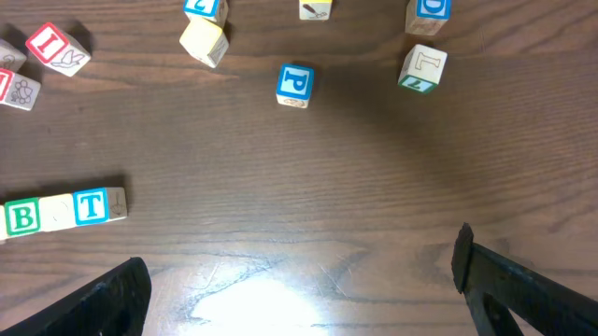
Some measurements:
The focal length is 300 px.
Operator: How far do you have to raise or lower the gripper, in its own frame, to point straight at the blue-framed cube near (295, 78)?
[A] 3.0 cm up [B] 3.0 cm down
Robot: A
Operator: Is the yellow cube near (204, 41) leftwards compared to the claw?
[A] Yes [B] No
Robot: A
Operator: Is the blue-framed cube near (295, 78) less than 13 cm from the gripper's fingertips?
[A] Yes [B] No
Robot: B
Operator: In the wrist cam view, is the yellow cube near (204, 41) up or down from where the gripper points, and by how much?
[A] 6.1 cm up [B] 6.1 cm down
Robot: A
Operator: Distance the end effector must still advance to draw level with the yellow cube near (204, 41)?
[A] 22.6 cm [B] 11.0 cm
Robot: A
